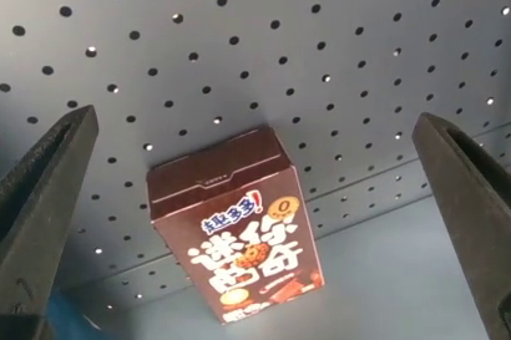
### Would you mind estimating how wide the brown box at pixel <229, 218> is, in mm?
88 mm.

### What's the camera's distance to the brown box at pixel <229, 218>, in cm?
25.0 cm.

